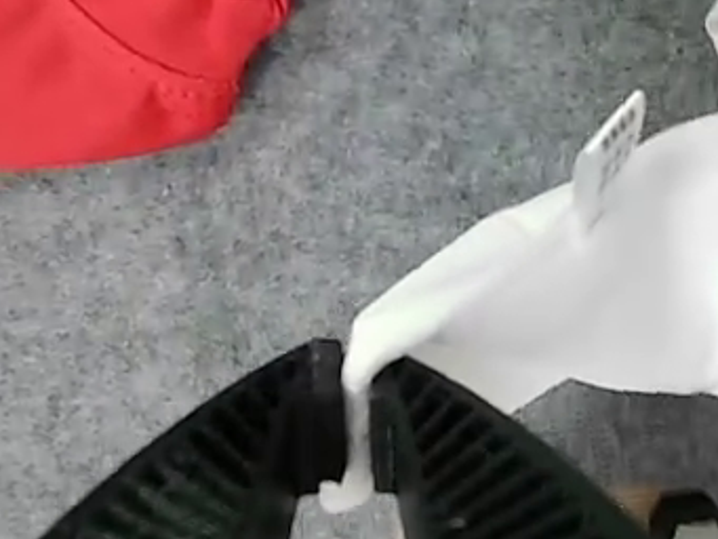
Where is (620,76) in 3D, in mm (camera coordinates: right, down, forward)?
(58, -43, 207)

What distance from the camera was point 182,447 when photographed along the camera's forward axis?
107 millimetres

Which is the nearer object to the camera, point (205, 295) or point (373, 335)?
point (373, 335)

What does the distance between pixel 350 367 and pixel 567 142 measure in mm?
105

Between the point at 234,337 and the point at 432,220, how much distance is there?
0.187 feet

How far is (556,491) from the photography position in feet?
0.323

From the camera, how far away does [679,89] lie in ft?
0.678

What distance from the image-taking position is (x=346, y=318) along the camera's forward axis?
0.233 metres

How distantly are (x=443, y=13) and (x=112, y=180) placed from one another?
8.6 centimetres

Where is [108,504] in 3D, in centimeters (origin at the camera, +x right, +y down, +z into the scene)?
(-2.5, 2.3, 9.8)

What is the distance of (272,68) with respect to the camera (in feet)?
0.700

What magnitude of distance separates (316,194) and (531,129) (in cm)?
5.2

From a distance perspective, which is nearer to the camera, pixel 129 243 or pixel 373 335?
pixel 373 335

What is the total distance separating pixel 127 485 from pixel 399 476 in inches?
1.21

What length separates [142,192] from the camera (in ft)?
0.742

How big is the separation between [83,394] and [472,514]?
16.9 cm

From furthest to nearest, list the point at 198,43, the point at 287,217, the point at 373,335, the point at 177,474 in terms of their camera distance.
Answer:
the point at 287,217 → the point at 198,43 → the point at 373,335 → the point at 177,474

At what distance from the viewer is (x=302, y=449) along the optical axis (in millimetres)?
120

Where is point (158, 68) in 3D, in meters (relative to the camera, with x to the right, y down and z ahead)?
(-0.041, -0.041, 0.193)

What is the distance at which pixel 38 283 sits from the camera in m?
0.237

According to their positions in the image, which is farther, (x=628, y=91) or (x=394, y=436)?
(x=628, y=91)

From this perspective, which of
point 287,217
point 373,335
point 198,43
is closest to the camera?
point 373,335

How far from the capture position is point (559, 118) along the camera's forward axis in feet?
0.693
